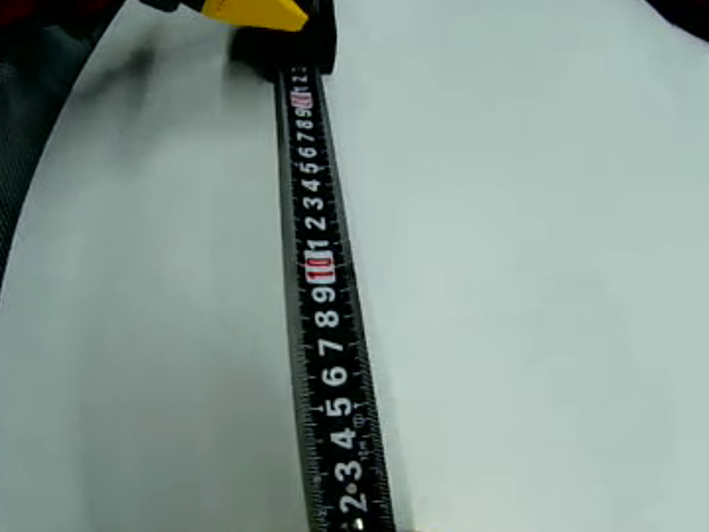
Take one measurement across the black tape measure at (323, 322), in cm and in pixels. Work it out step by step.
Actual size ≈ 2.3 cm
Edges: (289, 327), (359, 317)
Size in pixels = sqrt((359 - 289)^2 + (327 - 317)^2) = 71 px
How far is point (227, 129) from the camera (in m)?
0.187
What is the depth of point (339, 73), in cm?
19.8
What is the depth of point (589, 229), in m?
0.161
